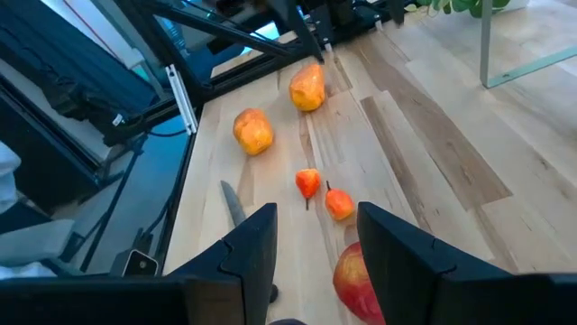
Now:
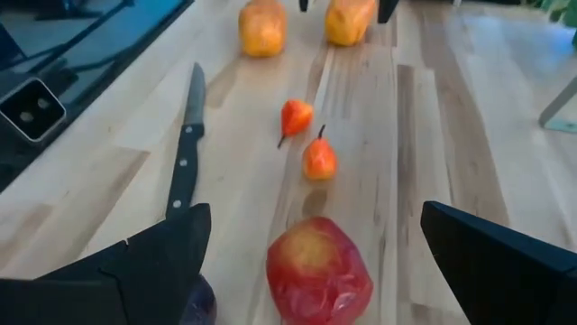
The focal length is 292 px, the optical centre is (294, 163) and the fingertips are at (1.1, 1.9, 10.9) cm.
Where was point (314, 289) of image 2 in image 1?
[369, 291]
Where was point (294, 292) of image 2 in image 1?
[360, 299]
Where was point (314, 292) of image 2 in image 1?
[371, 293]
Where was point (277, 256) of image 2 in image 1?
[339, 282]
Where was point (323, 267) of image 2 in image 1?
[366, 274]
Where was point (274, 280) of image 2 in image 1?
[344, 298]
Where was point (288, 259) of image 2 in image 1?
[346, 280]
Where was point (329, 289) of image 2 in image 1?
[373, 288]
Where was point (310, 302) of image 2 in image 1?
[372, 301]
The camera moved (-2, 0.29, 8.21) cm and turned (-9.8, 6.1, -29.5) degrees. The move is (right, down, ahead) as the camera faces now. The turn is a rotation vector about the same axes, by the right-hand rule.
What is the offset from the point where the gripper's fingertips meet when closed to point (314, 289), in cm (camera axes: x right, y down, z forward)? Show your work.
Same point in image 1: (369, 291)
Lens distortion: small
Corrected for the turn = (369, 291) rotated by (9.8, -6.1, 29.5) degrees = (279, 247)
Disparity in y = 247 − 289 = -42 px
Pixels from centre = 247 − 163 = 84 px
Depth = (focal length × move down − pixels from centre × move ahead) ÷ disparity = (292 × 0.29 − 84 × 8.21) ÷ (-42) = (84.68 − 689.64) ÷ (-42) = -604.96 ÷ (-42) = 14.4 cm
Right of the camera = (x − centre x) × depth ÷ focal length = (314 − 294) × 14.4 ÷ 292 = 1.0 cm
Down from the camera = (y − centre y) × depth ÷ focal length = (289 − 163) × 14.4 ÷ 292 = 6.2 cm
Offset = (right, down, depth) − fingertips = (1.0, 6.2, 14.4) − (1.1, 1.9, 10.9) = (-0.1, 4.3, 3.5) cm
Would closing now pinch that exact spot? no
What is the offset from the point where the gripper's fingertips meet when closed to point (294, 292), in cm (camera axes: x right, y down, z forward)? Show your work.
Same point in image 1: (360, 299)
Lens distortion: small
Corrected for the turn = (360, 299) rotated by (9.8, -6.1, 29.5) degrees = (268, 249)
Disparity in y = 249 − 292 = -43 px
Pixels from centre = 249 − 163 = 86 px
Depth = (focal length × move down − pixels from centre × move ahead) ÷ disparity = (292 × 0.29 − 86 × 8.21) ÷ (-43) = (84.68 − 706.06) ÷ (-43) = -621.38 ÷ (-43) = 14.5 cm
Right of the camera = (x − centre x) × depth ÷ focal length = (294 − 294) × 14.5 ÷ 292 = 0.0 cm
Down from the camera = (y − centre y) × depth ÷ focal length = (292 − 163) × 14.5 ÷ 292 = 6.4 cm
Offset = (right, down, depth) − fingertips = (0.0, 6.4, 14.5) − (1.1, 1.9, 10.9) = (-1.1, 4.5, 3.6) cm
Would closing now pinch that exact spot? no
